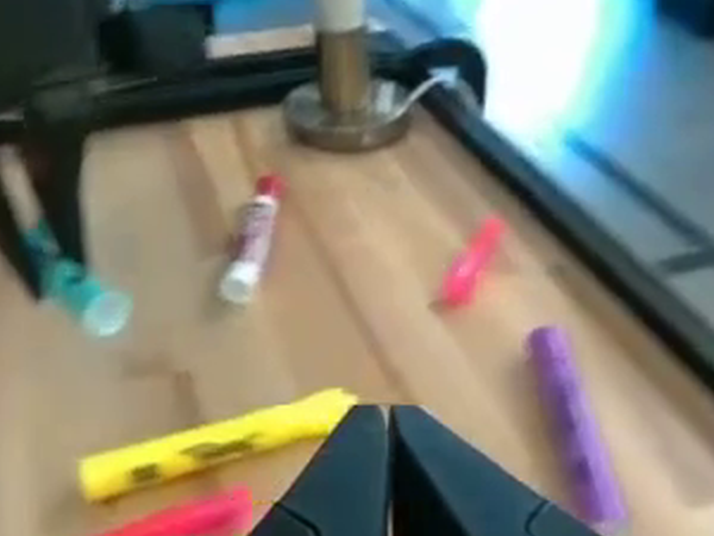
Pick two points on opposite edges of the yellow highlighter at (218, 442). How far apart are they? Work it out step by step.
Actual size ≈ 12.2 cm
Edge pixels: (79, 483), (356, 402)
Size in pixels = √((356 - 79)² + (483 - 402)²) = 289 px
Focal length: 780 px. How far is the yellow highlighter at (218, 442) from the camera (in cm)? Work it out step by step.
Depth = focal length · actual size / size in pixels = 780 · 12.2 / 289 = 32.9 cm
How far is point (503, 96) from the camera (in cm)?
273.4
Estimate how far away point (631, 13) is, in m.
3.391
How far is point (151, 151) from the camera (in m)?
0.583
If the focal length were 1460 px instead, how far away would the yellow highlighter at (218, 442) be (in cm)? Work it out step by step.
Depth = focal length · actual size / size in pixels = 1460 · 12.2 / 289 = 61.6 cm
